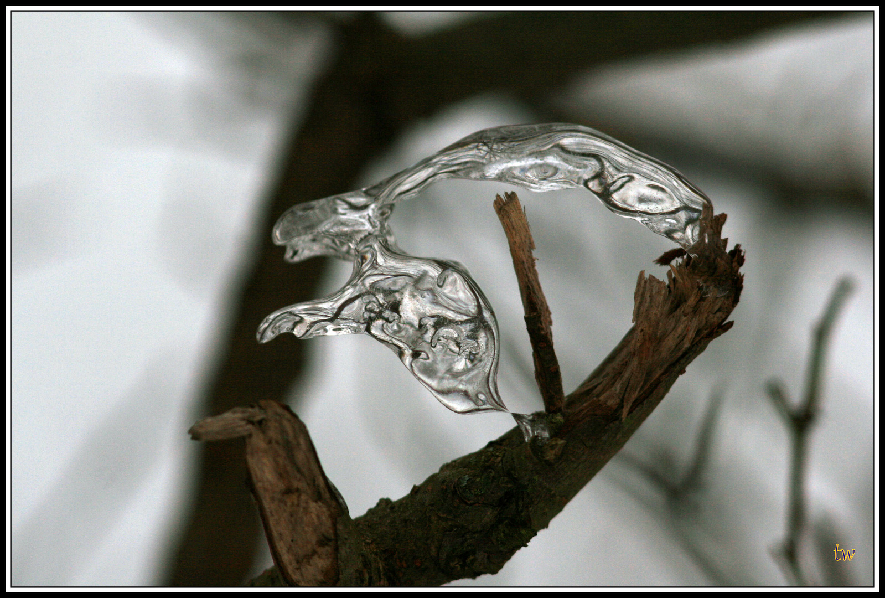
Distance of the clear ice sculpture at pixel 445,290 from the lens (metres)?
The clear ice sculpture at pixel 445,290 appears at a camera distance of 0.218 m.
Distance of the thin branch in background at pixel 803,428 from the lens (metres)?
The thin branch in background at pixel 803,428 appears at a camera distance of 0.266 m.
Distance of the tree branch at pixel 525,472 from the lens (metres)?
The tree branch at pixel 525,472 appears at a camera distance of 0.202 m.
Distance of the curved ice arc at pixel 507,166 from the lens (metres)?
The curved ice arc at pixel 507,166 appears at a camera distance of 0.219 m.
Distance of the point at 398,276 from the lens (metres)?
The point at 398,276 appears at a camera distance of 0.221 m.
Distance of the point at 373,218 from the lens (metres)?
The point at 373,218 appears at a camera distance of 0.229 m.
